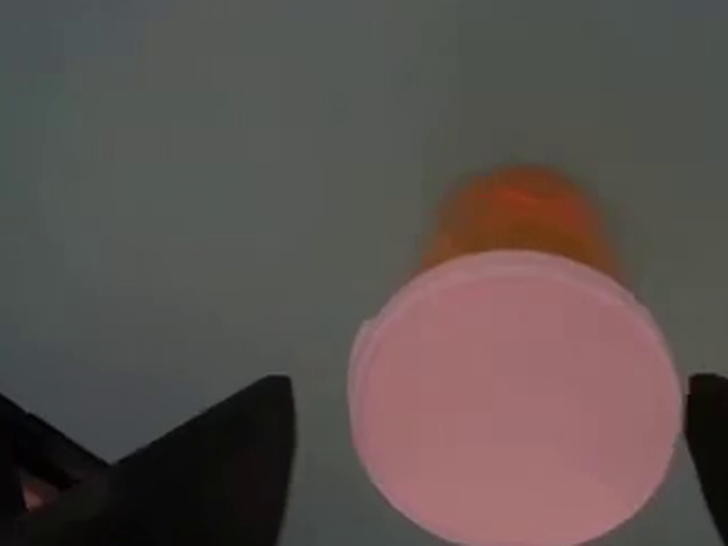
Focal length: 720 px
[INFO] nearest to cam (point (234, 197)|point (377, 408)): point (377, 408)
[INFO] straight-line distance point (234, 197) to point (515, 92): 6 cm
[INFO] 3D dist point (114, 304) to point (377, 408): 9 cm
[INFO] point (30, 277)–point (430, 159) distance: 9 cm
[INFO] camera depth of point (430, 159): 13 cm
[INFO] camera-nearest of point (372, 90) and point (114, 304): point (372, 90)
[INFO] distance camera to point (30, 277): 15 cm
